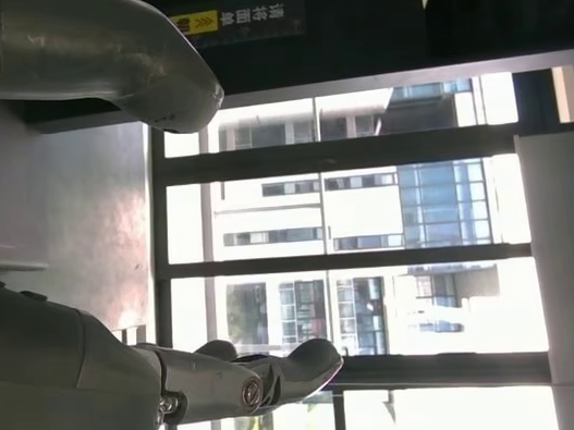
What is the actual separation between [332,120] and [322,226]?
583 millimetres

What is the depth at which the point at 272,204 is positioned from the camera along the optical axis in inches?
107.20

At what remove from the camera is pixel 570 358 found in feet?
7.364

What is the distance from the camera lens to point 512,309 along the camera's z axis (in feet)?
8.376

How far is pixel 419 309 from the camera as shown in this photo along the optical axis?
2.602 metres

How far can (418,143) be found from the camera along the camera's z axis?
2571mm

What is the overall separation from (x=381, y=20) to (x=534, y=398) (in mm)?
2506

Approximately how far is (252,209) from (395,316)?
94.4 cm

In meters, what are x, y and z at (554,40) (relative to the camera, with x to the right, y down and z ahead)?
(0.210, -0.138, 0.415)

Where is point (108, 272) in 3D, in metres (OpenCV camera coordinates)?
(-0.264, 0.085, 0.692)

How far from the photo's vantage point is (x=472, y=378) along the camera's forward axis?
241.4 centimetres

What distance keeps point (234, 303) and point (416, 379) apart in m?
0.992

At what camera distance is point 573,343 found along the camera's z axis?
224.9cm

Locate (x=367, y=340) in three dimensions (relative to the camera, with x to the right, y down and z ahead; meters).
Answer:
(0.411, 0.653, 2.604)

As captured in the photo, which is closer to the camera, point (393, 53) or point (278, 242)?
point (393, 53)

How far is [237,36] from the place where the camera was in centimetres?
43.6

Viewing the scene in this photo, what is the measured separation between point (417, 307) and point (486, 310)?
1.063ft

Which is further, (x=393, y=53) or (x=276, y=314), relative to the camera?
(x=276, y=314)

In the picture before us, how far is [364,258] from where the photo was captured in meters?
2.635

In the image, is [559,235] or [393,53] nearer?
[393,53]

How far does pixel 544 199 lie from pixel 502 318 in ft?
2.064
